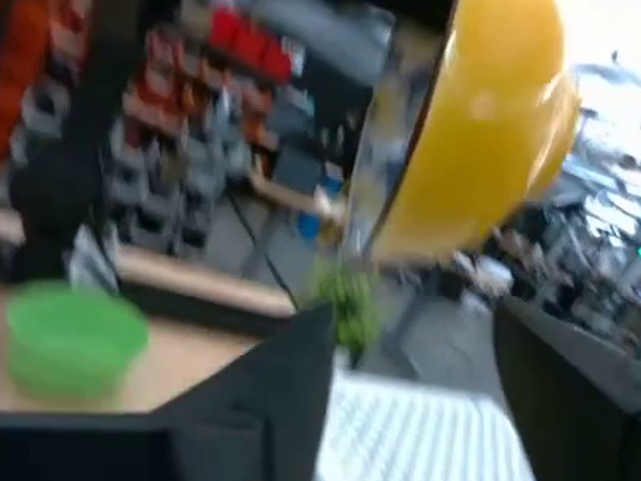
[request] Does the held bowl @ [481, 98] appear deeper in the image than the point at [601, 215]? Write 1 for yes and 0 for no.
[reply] 0
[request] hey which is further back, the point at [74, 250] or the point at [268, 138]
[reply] The point at [268, 138]
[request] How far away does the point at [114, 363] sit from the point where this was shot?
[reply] 45 cm
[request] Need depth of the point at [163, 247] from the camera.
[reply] 252 cm
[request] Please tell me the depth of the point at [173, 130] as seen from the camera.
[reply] 233 cm
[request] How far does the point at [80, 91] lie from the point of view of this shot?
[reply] 49 cm
